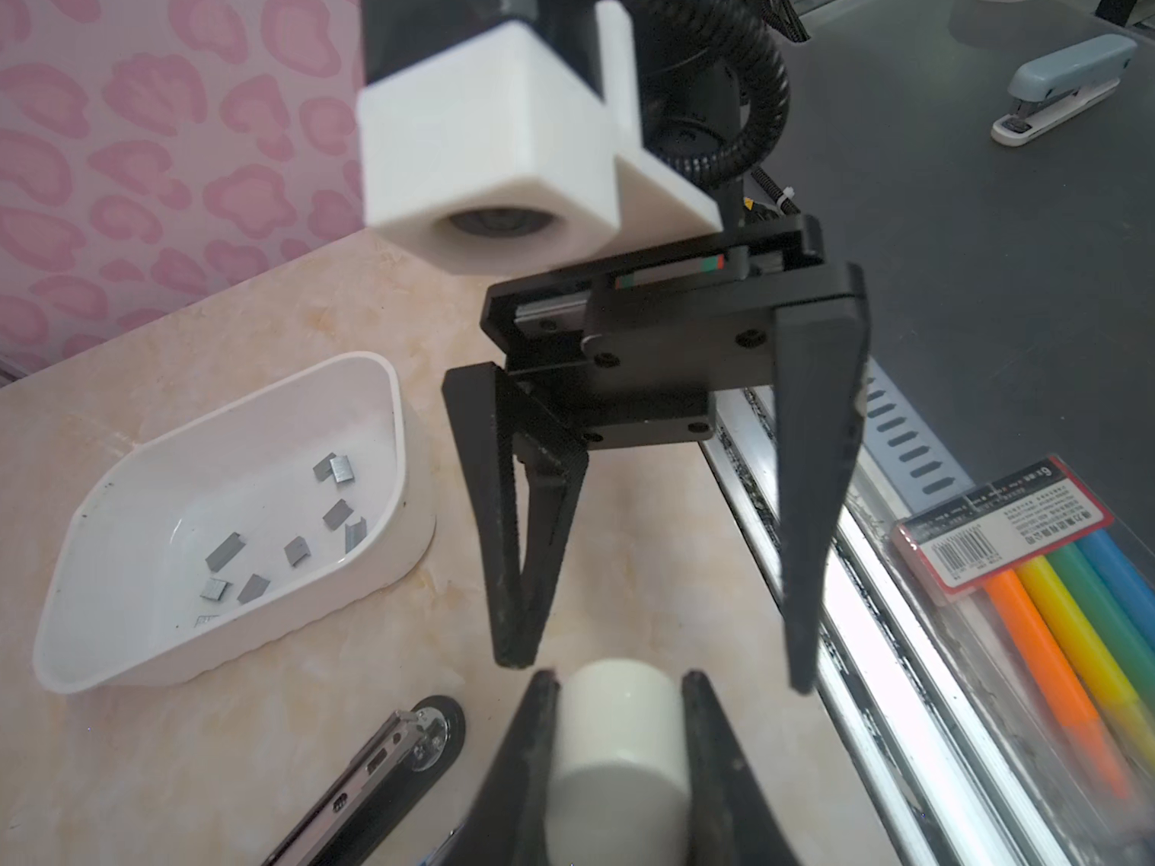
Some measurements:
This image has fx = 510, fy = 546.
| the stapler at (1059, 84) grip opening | 5.4 cm |
